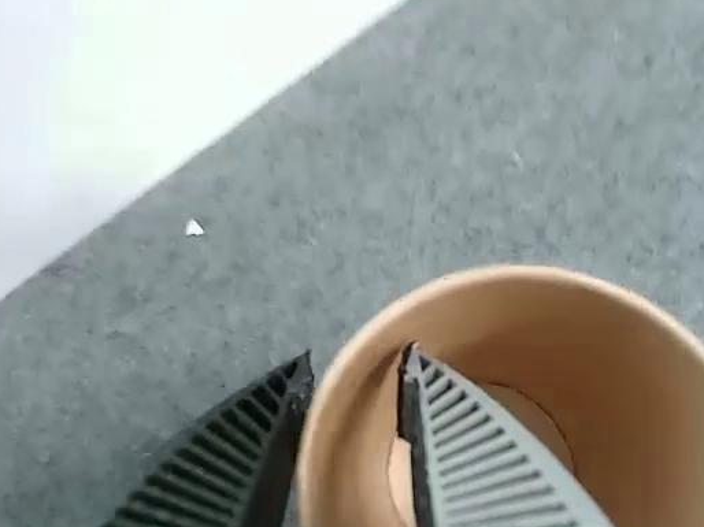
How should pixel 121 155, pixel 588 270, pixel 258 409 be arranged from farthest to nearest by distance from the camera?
pixel 121 155 > pixel 588 270 > pixel 258 409

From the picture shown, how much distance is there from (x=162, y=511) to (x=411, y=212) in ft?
0.902

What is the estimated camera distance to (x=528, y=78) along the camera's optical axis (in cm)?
36.3

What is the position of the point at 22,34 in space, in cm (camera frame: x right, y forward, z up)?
(-15.2, 28.4, 10.6)

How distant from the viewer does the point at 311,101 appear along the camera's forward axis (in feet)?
1.289

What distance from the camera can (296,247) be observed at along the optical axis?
35.7cm

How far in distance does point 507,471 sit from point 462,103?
0.998 ft

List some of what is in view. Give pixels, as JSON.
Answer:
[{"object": "paper cup", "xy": [636, 360]}]

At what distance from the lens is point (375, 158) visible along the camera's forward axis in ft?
1.204

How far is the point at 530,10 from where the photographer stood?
1.247 feet

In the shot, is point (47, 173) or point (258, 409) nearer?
point (258, 409)

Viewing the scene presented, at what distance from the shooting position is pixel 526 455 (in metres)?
0.096

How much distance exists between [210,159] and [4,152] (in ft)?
0.386

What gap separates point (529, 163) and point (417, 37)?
0.376ft

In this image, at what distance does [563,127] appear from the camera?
0.346 metres

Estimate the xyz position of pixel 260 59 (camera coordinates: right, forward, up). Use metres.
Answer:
(-0.055, 0.375, 0.123)

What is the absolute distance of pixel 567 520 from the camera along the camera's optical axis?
8.3cm

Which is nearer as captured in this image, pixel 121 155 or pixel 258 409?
pixel 258 409
